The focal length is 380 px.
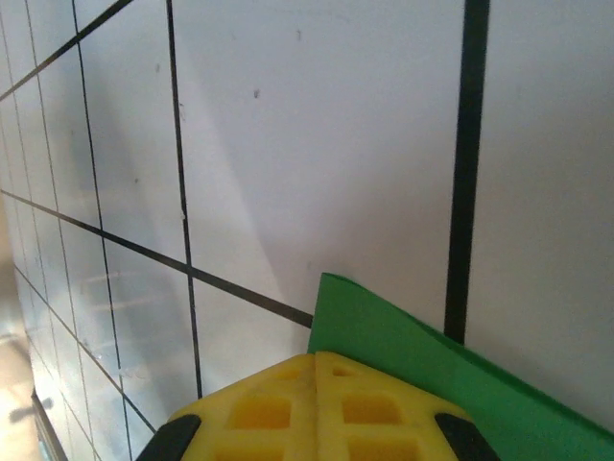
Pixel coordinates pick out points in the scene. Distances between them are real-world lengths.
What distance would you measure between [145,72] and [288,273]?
0.325 feet

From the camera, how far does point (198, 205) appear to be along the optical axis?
0.421 ft

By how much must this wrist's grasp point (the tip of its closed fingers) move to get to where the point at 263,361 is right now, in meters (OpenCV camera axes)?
(-0.015, 0.004, 0.022)

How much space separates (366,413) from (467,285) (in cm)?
3.1

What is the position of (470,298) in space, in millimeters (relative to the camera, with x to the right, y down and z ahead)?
(28, 11, 66)

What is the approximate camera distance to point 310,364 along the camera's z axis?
0.271 ft

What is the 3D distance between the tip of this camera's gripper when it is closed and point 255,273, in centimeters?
3.3

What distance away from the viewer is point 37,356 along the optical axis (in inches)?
19.42

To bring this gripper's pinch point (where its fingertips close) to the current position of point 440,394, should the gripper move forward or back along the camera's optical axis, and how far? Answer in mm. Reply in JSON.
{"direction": "back", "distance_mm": 22}

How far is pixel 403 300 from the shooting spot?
76mm

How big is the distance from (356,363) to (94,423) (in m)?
0.311

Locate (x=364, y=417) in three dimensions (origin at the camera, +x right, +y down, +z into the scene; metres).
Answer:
(0.011, 0.035, 0.072)

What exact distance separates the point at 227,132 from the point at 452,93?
67 millimetres

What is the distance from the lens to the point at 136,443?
0.227 metres

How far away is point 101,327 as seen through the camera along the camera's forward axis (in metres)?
0.241

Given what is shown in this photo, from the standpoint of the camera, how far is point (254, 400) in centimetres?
7.1

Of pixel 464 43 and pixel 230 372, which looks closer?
pixel 464 43

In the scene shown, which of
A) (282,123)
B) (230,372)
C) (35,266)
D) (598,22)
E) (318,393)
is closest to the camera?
(598,22)

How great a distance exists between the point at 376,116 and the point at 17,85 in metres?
0.364

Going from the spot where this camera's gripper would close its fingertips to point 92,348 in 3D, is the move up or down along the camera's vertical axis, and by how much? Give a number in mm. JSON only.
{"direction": "down", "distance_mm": 47}

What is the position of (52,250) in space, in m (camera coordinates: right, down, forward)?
(-0.213, 0.013, 0.315)

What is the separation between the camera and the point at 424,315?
7.3cm

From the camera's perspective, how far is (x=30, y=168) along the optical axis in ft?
1.085

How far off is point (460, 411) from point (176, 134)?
11.8cm

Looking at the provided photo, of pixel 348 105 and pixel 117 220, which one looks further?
pixel 117 220

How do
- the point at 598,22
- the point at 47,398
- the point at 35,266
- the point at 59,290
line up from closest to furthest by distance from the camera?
the point at 598,22 < the point at 59,290 < the point at 35,266 < the point at 47,398
